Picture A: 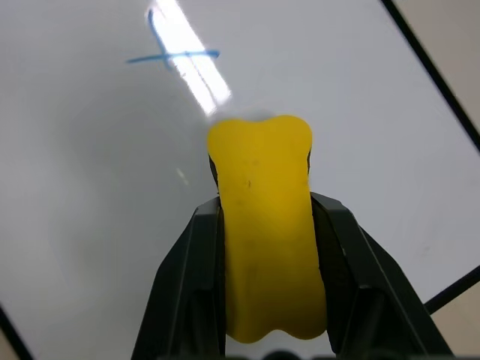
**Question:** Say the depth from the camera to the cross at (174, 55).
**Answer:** Approximately 123mm.

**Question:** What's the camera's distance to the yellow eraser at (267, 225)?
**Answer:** The camera is 81mm from the yellow eraser at (267, 225).

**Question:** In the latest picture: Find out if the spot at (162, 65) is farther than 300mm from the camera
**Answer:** no

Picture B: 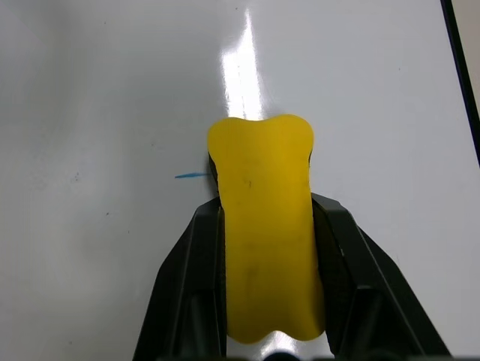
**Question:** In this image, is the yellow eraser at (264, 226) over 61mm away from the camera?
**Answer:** yes

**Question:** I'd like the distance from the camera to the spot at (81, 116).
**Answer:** 114mm from the camera.

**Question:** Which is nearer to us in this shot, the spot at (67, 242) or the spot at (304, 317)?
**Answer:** It's the spot at (304, 317).

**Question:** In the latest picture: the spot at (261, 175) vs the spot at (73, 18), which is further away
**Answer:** Farther: the spot at (73, 18)

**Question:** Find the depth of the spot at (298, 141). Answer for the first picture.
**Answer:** I'd estimate 92mm.

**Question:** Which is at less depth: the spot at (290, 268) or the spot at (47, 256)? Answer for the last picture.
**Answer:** The spot at (290, 268) is in front.

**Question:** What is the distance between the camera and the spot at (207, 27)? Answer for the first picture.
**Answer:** 124mm.

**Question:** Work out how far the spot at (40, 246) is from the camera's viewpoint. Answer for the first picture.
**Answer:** Around 117mm.

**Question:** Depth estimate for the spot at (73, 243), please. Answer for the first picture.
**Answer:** 117mm from the camera.

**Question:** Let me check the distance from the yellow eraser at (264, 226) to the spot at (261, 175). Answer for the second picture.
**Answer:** Just about 15mm.

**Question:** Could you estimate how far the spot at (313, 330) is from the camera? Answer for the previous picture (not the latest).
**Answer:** The depth is 73mm.

